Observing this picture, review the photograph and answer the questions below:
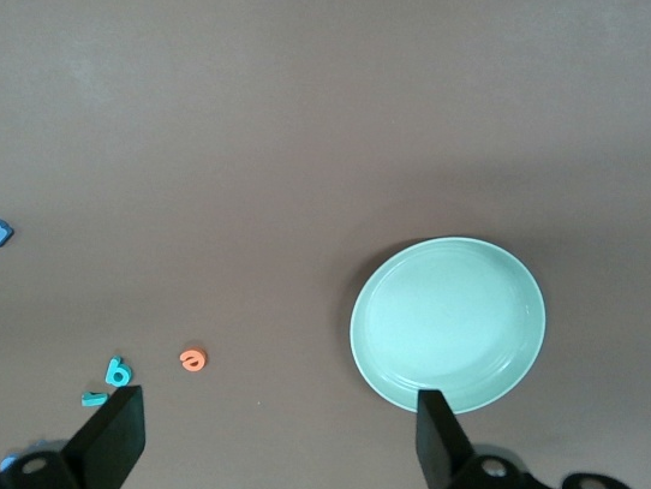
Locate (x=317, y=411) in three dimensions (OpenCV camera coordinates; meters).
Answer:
(-0.009, 0.188, 0.529)

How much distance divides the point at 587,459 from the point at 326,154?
471mm

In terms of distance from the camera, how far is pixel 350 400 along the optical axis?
526 millimetres

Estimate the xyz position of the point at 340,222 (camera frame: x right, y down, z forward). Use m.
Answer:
(0.015, -0.022, 0.466)

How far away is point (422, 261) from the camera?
0.47 metres

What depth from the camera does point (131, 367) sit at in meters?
0.51

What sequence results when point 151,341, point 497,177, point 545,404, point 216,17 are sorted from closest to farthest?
point 216,17 < point 497,177 < point 151,341 < point 545,404

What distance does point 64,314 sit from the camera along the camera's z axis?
1.601 ft

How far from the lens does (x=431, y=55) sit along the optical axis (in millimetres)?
423

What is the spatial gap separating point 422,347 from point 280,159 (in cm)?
24.9

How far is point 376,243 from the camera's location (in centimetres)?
47.3

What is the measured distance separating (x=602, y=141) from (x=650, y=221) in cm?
10.1

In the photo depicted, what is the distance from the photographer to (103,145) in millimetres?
438

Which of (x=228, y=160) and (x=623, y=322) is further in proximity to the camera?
(x=623, y=322)

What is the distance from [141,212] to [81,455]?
376mm

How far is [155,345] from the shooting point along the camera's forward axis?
50.1cm

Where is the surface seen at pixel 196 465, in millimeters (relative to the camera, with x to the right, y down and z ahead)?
(-152, 259, 547)

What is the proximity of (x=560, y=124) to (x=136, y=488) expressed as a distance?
0.62 meters

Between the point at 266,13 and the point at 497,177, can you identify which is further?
the point at 497,177

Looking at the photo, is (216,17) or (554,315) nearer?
(216,17)

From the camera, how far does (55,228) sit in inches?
18.15

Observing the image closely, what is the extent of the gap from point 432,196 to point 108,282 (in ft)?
1.13

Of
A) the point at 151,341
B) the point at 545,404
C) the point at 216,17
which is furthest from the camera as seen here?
the point at 545,404
